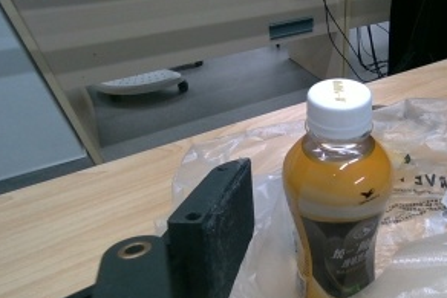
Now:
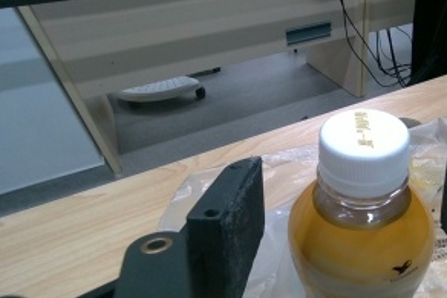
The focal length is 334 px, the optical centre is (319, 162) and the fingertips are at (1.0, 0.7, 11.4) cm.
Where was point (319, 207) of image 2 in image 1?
[306, 151]
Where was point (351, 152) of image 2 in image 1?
[330, 105]
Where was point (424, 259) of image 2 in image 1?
[385, 190]
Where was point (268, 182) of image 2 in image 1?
[260, 154]
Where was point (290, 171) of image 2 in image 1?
[279, 145]
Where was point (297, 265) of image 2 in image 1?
[289, 198]
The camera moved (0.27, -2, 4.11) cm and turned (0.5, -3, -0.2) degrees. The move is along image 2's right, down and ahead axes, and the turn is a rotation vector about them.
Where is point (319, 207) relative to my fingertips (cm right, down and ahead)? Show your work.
In image 1: (306, 151)
Lens distortion: small
Corrected for the turn = (306, 151) rotated by (-0.5, 3, 0.2) degrees = (324, 154)
Disparity in y = 154 - 207 = -53 px
Pixels from centre = 154 - 162 = -8 px
Depth = (focal length × move down - pixels from centre × move ahead) / disparity = (334 × (-2) - (-8) × 4.11) / (-53) = (-668 - (-32.88)) / (-53) = -635.12 / (-53) = 12.0 cm
Right of the camera = (x - centre x) × depth / focal length = (319 - 319) × 12.0 / 334 = 0.0 cm
Down from the camera = (y - centre y) × depth / focal length = (207 - 162) × 12.0 / 334 = 1.6 cm
From the fingertips = (right, down, depth) - fingertips = (0.0, 1.6, 12.0) - (1.0, 0.7, 11.4) = (-1.0, 0.9, 0.6) cm
Between the fingers? maybe
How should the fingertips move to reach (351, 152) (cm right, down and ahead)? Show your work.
In image 1: (330, 105)
Lens distortion: small
Corrected for the turn = (330, 105) rotated by (-0.5, 3, 0.2) degrees = (348, 108)
Disparity in y = 108 - 152 = -44 px
Pixels from centre = 108 - 162 = -54 px
Depth = (focal length × move down - pixels from centre × move ahead) / disparity = (334 × (-2) - (-54) × 4.11) / (-44) = (-668 - (-221.94)) / (-44) = -446.06 / (-44) = 10.1 cm
Right of the camera = (x - centre x) × depth / focal length = (351 - 319) × 10.1 / 334 = 1.0 cm
Down from the camera = (y - centre y) × depth / focal length = (152 - 162) × 10.1 / 334 = -0.3 cm
From the fingertips = (right, down, depth) - fingertips = (1.0, -0.3, 10.1) - (1.0, 0.7, 11.4) = (0.0, -1.0, -1.3) cm
Between the fingers? maybe
